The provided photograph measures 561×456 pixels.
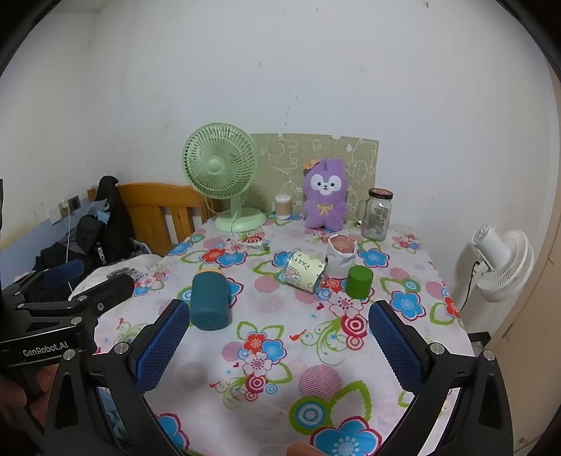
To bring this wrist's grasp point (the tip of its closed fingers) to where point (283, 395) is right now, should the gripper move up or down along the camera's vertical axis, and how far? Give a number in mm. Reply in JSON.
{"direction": "down", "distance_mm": 163}

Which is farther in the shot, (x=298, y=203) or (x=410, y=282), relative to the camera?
(x=298, y=203)

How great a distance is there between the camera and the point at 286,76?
54.5cm

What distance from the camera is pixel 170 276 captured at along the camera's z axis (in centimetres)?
45.0

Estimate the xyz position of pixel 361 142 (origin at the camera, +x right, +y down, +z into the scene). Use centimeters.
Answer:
(26.2, -30.9, 60.0)

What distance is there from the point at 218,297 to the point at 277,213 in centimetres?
45.0

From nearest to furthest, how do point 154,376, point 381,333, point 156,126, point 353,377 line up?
point 154,376 → point 381,333 → point 353,377 → point 156,126

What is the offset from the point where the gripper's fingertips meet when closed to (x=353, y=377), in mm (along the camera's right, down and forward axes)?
(102, 152, 112)

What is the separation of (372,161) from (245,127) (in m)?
0.438

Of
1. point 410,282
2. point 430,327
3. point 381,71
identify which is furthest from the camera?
point 381,71

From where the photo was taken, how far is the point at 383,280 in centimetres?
42.6

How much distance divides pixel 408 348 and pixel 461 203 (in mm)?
825

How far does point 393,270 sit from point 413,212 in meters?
0.326

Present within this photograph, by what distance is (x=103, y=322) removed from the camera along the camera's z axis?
0.996 ft

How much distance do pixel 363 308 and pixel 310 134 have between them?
536 mm

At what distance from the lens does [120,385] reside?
0.145 feet

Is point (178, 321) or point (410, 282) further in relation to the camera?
point (410, 282)

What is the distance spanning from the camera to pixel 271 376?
0.826 feet

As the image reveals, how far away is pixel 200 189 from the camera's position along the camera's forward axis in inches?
22.97

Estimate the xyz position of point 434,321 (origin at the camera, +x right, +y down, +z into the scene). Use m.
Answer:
(0.292, 0.151, 0.307)

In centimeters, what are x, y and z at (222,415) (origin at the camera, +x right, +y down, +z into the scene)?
(-6.9, 21.7, 19.5)

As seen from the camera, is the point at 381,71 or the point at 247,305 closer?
the point at 247,305

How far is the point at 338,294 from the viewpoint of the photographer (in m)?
0.400

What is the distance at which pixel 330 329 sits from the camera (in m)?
0.324

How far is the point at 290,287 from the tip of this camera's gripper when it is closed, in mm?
300

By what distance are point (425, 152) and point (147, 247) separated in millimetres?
1266

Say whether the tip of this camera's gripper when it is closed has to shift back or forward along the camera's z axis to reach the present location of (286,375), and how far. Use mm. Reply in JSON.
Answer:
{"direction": "forward", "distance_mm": 124}
